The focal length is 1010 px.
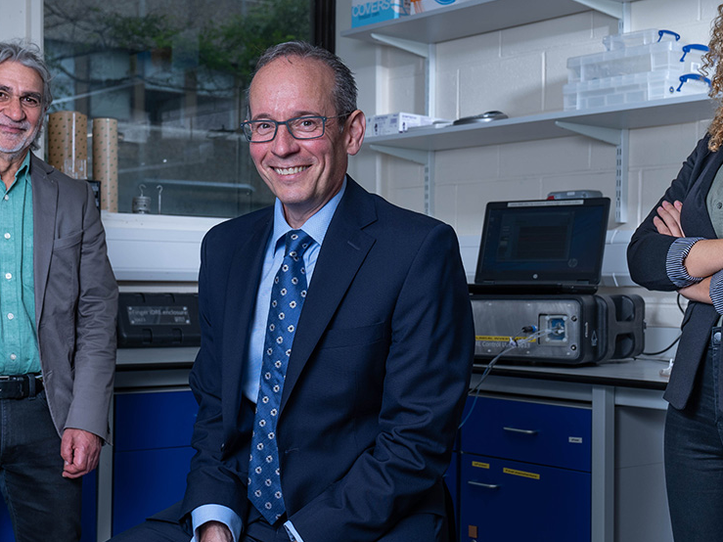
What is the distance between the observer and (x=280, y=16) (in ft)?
13.6

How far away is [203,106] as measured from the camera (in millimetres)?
3910

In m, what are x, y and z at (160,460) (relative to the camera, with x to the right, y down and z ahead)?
(-0.56, 0.53, 2.82)

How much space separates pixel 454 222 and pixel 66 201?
70.1 inches

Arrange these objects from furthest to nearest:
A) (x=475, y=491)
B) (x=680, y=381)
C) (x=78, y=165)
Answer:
(x=78, y=165) > (x=475, y=491) > (x=680, y=381)

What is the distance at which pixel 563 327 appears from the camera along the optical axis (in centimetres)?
271

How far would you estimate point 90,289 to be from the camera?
2288 mm

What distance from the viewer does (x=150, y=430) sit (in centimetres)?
280

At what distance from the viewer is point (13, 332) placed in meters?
2.14

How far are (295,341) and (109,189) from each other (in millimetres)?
2149

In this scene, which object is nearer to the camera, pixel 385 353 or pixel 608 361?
pixel 385 353

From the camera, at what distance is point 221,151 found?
396cm

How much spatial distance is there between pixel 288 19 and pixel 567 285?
6.31 feet

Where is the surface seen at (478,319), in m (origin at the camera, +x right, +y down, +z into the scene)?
(0.34, 0.14, 2.91)

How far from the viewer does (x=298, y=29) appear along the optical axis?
13.8ft

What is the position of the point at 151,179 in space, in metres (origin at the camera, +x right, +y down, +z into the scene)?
(-0.79, -0.34, 3.75)

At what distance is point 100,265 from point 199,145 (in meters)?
1.64

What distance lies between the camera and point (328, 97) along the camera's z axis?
5.08 ft

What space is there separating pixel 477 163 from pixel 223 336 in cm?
218

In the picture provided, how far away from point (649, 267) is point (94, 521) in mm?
1626

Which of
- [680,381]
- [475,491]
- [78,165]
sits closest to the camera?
[680,381]

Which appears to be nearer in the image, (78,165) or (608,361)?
(608,361)

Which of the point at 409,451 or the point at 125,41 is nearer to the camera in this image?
the point at 409,451
